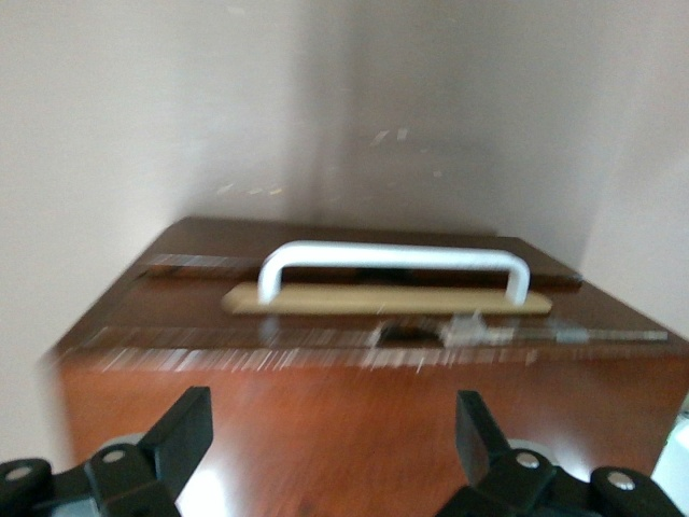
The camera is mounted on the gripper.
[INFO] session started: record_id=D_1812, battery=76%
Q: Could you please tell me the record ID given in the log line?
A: D_1812
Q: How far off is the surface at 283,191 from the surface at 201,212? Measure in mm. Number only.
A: 76
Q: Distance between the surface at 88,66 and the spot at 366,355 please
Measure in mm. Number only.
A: 312
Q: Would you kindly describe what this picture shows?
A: A slightly blurry view past two black gripper fingers shows a glossy reddish-brown wooden object with a pale, curved handle mounted on a light wooden strip, set against a pale wall.
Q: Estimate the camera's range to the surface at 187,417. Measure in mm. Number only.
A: 132
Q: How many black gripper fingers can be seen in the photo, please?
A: There are two black gripper fingers.
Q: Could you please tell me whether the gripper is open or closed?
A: It is open.
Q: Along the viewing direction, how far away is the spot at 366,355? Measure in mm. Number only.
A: 204
